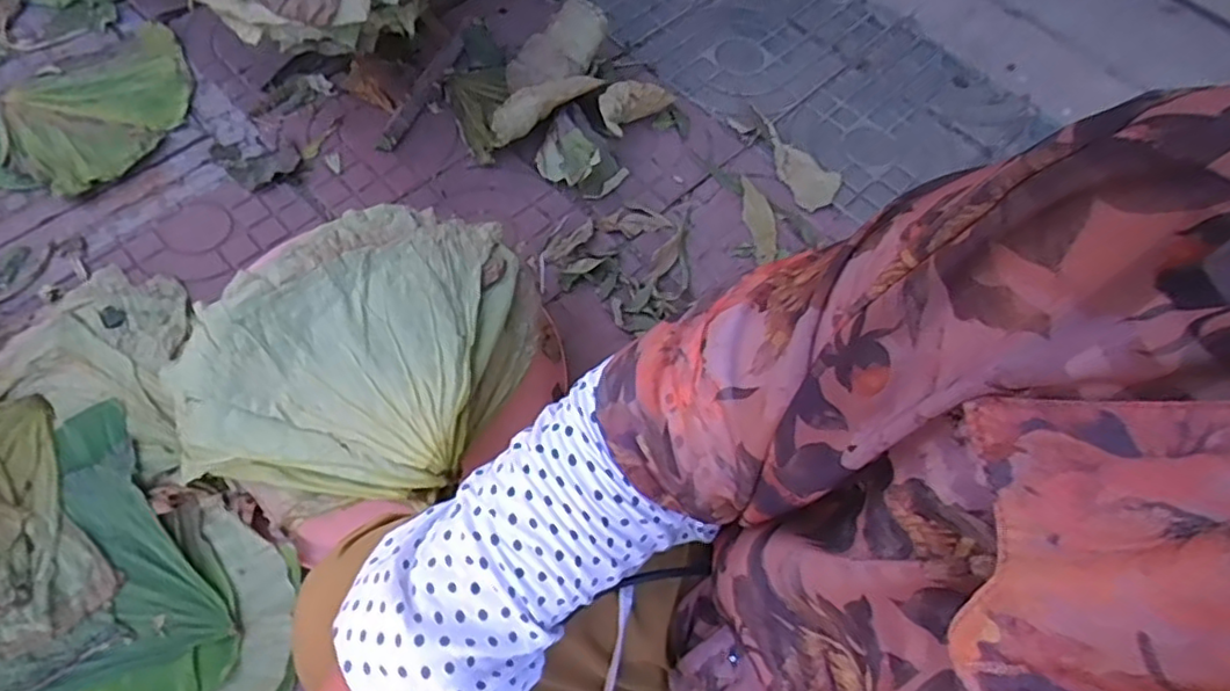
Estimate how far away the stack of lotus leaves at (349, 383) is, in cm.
78.0
